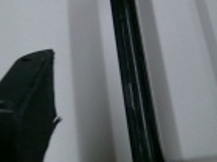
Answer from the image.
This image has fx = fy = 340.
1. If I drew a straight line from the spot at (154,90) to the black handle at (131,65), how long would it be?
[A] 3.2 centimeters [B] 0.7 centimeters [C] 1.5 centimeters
A
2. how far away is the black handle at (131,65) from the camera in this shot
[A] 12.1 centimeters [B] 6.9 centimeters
A
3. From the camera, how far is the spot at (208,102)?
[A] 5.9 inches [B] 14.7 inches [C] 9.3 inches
A
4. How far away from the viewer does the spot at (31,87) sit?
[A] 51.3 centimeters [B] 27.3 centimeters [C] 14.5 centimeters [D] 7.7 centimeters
D
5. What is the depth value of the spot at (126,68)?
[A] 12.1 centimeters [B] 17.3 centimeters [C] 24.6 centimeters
A
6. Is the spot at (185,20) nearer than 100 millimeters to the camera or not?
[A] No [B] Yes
A
